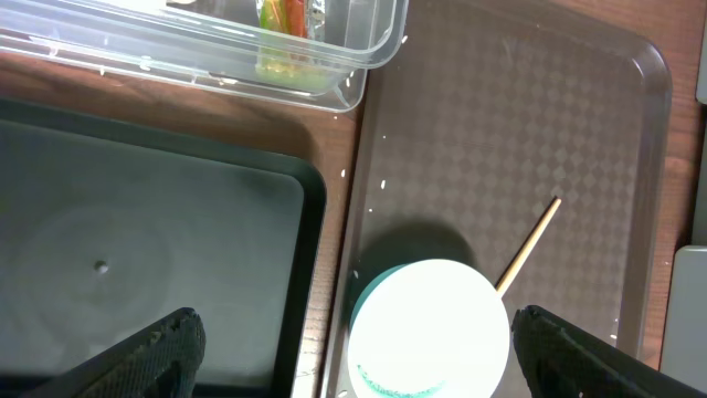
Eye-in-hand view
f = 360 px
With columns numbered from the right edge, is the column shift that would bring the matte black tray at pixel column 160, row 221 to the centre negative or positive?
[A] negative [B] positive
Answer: [A]
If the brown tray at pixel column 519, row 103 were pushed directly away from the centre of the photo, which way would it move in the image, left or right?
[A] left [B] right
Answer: [B]
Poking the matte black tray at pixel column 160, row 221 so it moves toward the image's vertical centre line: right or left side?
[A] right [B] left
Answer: [B]
